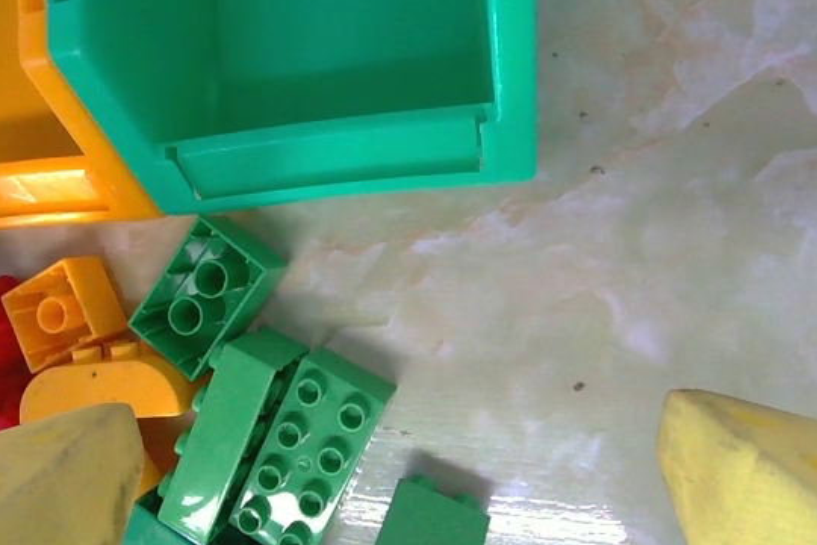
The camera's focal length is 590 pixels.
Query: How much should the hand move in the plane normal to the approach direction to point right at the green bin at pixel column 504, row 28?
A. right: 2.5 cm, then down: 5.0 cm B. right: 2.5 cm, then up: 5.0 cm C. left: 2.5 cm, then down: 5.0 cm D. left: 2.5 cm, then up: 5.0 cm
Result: B. right: 2.5 cm, then up: 5.0 cm
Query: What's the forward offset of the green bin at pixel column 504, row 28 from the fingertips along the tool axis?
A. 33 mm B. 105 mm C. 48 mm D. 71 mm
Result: D. 71 mm
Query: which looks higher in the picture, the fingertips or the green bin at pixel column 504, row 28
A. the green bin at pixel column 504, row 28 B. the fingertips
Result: A. the green bin at pixel column 504, row 28
